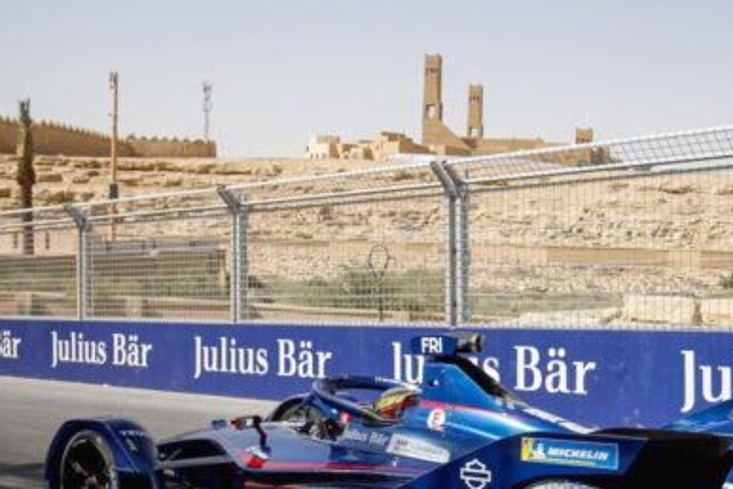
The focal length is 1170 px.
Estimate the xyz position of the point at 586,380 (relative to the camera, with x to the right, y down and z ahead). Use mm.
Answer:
(2025, 1247, 10652)

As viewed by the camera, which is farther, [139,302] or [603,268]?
[139,302]

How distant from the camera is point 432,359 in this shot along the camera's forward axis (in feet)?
17.4

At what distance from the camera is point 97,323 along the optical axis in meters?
17.4

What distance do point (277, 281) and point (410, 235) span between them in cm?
263

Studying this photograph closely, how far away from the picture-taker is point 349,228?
13.6m

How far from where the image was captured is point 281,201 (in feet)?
44.9

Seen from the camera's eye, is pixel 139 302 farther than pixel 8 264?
No

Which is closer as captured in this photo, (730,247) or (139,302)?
(730,247)

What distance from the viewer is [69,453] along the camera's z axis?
20.9 ft

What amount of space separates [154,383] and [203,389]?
1197 mm

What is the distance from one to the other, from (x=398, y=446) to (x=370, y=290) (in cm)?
826

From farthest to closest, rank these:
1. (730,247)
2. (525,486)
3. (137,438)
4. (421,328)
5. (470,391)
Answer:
(421,328) > (730,247) > (137,438) > (470,391) > (525,486)

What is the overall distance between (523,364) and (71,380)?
9.00m

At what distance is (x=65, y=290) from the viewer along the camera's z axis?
19.0 meters

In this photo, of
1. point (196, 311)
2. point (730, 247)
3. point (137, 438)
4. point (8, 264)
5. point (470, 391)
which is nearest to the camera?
point (470, 391)

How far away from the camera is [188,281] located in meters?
16.1

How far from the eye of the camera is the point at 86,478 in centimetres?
632

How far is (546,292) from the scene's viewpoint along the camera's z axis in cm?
1117

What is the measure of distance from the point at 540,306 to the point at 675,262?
164 centimetres

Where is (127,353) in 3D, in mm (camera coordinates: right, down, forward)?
(-3302, 1532, 16759)

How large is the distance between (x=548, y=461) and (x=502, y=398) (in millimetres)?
1169

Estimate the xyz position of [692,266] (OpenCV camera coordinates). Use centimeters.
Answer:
(284, 18, 1003)
